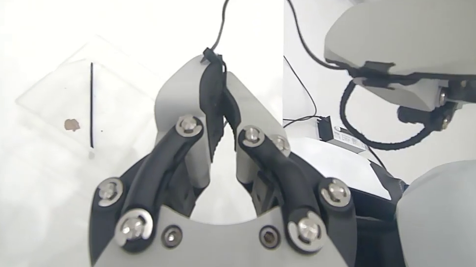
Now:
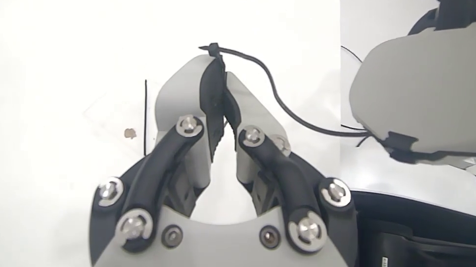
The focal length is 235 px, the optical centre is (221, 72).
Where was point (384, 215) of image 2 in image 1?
hidden
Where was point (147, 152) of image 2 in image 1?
[95, 145]
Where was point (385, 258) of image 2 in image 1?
hidden
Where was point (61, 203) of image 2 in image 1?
out of view
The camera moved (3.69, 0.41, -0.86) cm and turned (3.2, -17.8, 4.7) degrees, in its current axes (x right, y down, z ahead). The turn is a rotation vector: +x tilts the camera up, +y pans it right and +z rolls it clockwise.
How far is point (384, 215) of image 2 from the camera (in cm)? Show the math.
Same point in image 1: hidden, so can't triangulate
Estimated depth ≈ 56.8 cm
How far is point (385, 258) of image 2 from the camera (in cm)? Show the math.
Same point in image 1: hidden, so can't triangulate
Estimated depth ≈ 54.1 cm
